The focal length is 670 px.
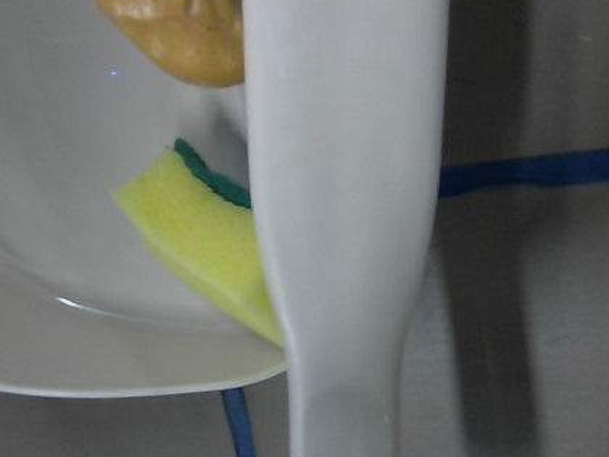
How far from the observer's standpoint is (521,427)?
0.221 m

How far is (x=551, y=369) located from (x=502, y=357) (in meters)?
0.015

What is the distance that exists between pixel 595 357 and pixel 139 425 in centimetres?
17.4

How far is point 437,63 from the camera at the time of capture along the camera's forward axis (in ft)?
0.454

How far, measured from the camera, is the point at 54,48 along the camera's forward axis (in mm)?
231

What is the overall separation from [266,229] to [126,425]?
0.164 metres

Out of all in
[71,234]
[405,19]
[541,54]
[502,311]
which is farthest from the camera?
[71,234]

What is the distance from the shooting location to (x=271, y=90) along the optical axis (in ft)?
0.454

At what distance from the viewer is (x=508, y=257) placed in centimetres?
20.8

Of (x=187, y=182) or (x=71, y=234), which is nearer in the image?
(x=187, y=182)

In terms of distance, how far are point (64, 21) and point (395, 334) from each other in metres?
0.160

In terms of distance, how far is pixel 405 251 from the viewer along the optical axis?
14.1 cm

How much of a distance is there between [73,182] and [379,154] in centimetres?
14.4

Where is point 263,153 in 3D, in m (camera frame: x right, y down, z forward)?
(-0.009, -0.016, 0.143)

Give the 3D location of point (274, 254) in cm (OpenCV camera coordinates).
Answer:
(-0.6, 0.6, 14.4)

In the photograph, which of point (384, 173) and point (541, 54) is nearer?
point (384, 173)

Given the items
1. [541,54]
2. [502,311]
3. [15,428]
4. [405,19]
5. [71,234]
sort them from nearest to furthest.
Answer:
[405,19] → [541,54] → [502,311] → [71,234] → [15,428]

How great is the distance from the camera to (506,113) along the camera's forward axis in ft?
0.647

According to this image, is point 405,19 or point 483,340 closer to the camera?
point 405,19

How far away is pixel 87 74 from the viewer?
0.229 metres

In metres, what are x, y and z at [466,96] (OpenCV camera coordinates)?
(0.048, -0.039, 0.199)

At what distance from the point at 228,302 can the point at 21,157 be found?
0.113m

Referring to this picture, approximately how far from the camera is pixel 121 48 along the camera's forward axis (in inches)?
8.80
